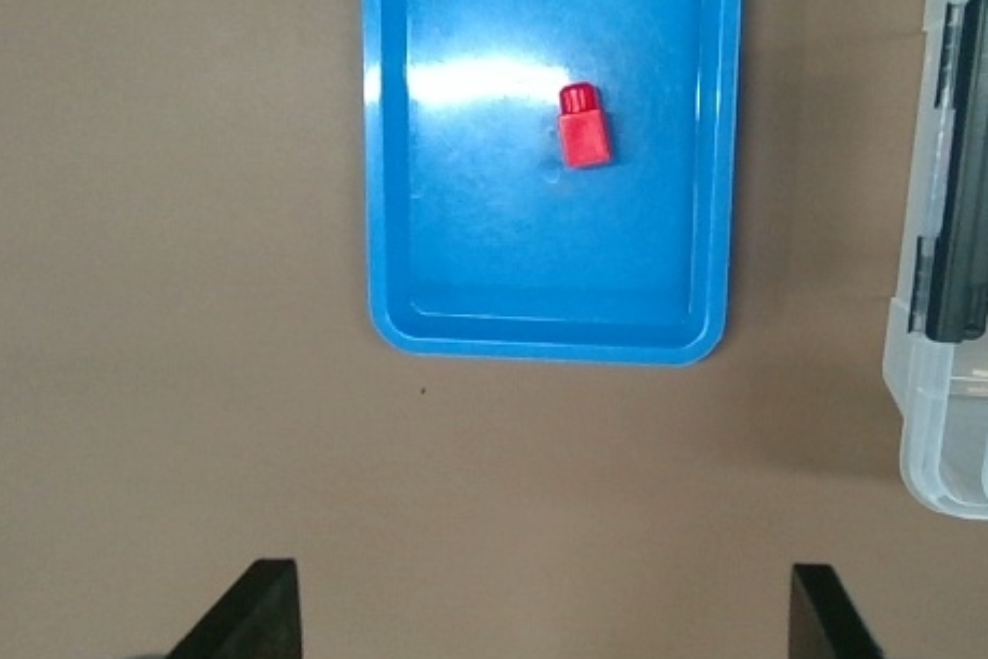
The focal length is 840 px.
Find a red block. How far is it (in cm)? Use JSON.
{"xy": [586, 130], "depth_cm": 58.5}
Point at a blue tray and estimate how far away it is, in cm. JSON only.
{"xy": [392, 138], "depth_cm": 61.2}
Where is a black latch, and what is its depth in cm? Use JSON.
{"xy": [967, 169], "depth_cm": 43.2}
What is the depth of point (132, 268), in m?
0.664
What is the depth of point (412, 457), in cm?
67.4
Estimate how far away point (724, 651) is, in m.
0.683
